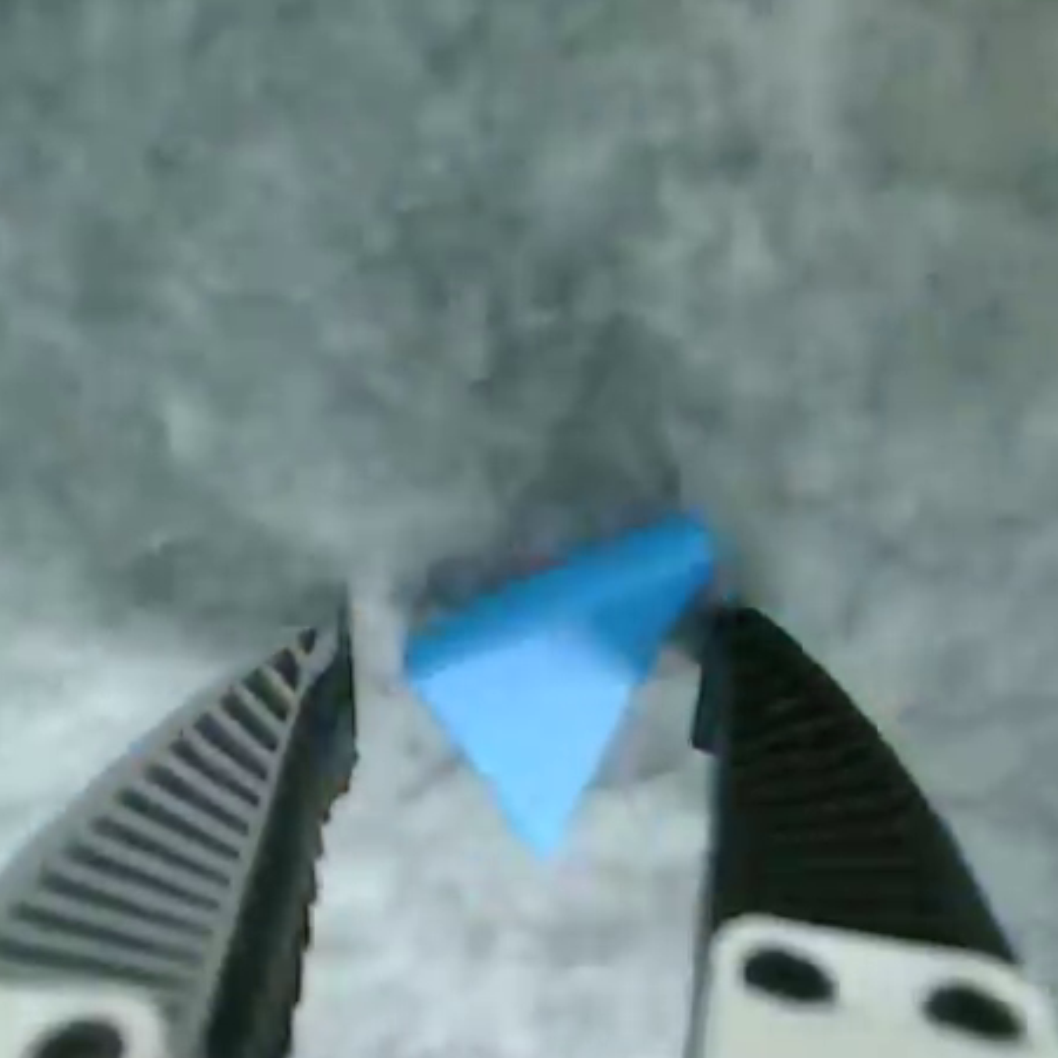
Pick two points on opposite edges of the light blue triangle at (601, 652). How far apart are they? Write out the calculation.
True size ≈ 3.5 cm
Endpoints: (464, 754), (711, 572)
Size in the image = √((711 - 464)² + (754 - 572)²) = 307 px
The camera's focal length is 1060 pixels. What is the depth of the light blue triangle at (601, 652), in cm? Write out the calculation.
Depth = focal length · true size / size in the image = 1060 · 3.5 / 307 = 12.1 cm
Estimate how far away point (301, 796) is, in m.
0.102
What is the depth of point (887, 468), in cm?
12.0
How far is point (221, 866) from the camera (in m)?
0.087
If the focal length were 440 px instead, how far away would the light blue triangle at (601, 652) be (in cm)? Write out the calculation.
Depth = focal length · true size / size in the image = 440 · 3.5 / 307 = 5.0 cm
